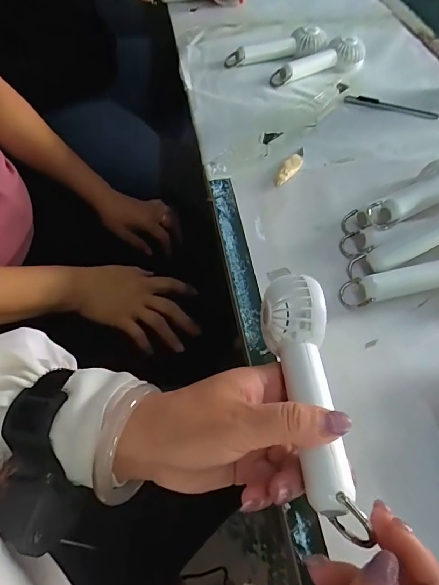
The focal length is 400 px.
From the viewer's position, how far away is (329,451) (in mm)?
208

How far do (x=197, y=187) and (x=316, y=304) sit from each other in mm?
1023

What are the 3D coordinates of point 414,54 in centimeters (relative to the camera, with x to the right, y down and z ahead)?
(31.7, -38.7, 65.1)

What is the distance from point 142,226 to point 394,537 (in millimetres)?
568

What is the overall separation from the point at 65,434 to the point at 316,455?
14.2 centimetres

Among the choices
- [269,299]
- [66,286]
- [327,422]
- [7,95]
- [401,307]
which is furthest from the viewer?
[7,95]

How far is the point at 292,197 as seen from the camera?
44.7cm

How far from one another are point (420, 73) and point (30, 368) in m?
0.691

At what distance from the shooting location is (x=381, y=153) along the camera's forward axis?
0.497 meters

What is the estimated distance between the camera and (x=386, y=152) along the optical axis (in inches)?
19.65

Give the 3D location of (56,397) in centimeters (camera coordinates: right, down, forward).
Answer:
(-10.0, 6.4, 24.4)

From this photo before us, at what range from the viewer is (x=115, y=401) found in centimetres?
23.1

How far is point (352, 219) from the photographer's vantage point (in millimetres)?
422

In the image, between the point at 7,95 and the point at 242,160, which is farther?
the point at 7,95

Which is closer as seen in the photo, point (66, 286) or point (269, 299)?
point (269, 299)

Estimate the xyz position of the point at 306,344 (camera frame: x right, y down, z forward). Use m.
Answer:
(0.055, 0.033, 0.252)

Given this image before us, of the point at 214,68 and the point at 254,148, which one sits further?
the point at 214,68

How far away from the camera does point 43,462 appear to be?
23.3 cm

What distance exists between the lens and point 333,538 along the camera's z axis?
21.8cm

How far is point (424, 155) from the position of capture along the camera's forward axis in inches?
19.48

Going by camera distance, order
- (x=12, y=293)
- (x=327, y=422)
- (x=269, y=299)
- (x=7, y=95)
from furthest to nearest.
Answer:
1. (x=7, y=95)
2. (x=12, y=293)
3. (x=269, y=299)
4. (x=327, y=422)

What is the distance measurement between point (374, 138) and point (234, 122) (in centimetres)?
18.1

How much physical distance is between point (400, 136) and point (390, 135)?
0.041 feet
